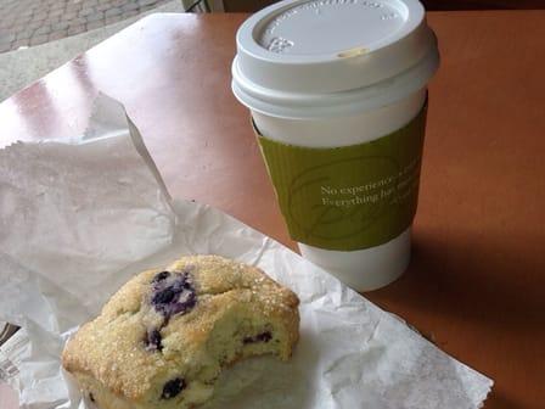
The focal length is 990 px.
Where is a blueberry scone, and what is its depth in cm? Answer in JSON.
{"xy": [179, 339], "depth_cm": 45.1}
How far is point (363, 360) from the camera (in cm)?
45.9
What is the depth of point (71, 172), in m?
0.518
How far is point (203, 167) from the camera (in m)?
0.609
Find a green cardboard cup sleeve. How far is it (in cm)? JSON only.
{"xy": [348, 188], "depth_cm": 46.1}
